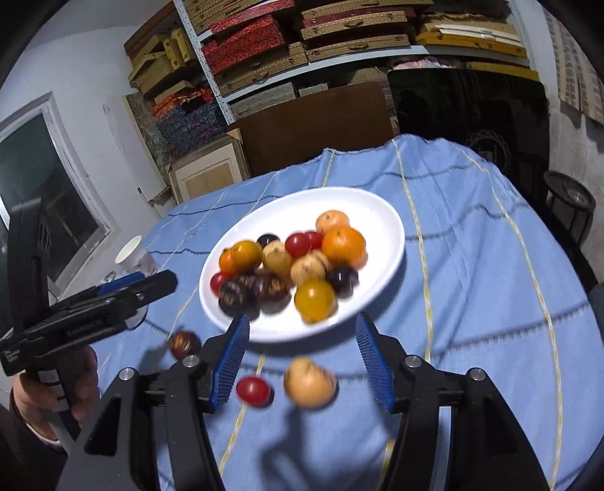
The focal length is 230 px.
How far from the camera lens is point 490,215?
229 mm

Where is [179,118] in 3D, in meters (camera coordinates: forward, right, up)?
(1.250, -0.868, 0.973)

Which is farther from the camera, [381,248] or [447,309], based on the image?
[381,248]

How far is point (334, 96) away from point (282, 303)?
1157mm

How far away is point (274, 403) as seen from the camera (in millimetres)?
176

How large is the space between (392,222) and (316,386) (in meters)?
0.197

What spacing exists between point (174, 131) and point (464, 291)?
1.835 metres

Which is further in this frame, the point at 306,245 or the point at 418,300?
the point at 306,245

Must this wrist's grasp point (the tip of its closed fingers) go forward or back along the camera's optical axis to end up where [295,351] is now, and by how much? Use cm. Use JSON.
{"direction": "forward", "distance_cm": 8.2}

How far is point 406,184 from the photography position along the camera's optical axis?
0.359 metres

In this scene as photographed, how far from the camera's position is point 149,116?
119.8 cm

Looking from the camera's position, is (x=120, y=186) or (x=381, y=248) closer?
(x=381, y=248)

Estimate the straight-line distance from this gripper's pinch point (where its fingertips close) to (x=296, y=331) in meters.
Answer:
0.060

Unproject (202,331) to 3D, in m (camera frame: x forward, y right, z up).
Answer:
(0.265, -0.129, -0.094)

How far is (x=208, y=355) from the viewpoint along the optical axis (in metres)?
0.081

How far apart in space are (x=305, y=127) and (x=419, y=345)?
1.233 m

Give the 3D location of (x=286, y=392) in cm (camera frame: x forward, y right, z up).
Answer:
(15.9, -1.3, -10.6)

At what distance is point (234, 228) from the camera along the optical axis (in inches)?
14.00

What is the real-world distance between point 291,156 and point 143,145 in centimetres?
108.3

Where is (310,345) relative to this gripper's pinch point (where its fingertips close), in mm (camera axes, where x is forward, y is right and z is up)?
(82, 5, -47)

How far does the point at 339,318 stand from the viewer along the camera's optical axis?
0.179 m

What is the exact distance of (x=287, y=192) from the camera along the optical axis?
47.4cm

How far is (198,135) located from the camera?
52.10 inches

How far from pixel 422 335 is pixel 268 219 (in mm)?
285

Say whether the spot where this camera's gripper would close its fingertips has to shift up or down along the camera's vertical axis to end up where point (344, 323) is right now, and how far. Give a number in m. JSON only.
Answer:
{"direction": "down", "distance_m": 0.028}

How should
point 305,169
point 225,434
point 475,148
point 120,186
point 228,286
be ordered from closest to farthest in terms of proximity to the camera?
1. point 225,434
2. point 228,286
3. point 305,169
4. point 475,148
5. point 120,186

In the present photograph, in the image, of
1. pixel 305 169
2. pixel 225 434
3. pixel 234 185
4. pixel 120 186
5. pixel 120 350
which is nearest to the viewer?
pixel 225 434
